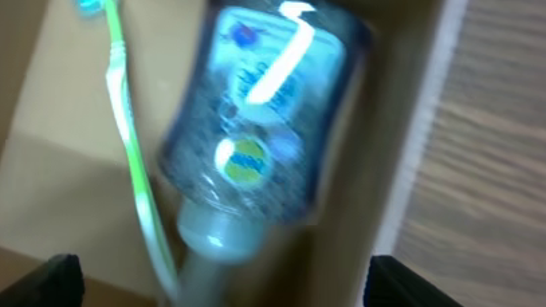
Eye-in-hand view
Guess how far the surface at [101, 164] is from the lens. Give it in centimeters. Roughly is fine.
roughly 24 centimeters
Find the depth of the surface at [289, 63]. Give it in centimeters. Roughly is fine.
roughly 20 centimeters
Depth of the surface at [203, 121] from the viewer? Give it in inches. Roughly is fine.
roughly 8 inches
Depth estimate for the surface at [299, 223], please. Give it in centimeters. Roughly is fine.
roughly 25 centimeters
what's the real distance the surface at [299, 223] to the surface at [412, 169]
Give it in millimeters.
roughly 108 millimeters
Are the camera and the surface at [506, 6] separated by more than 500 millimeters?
no
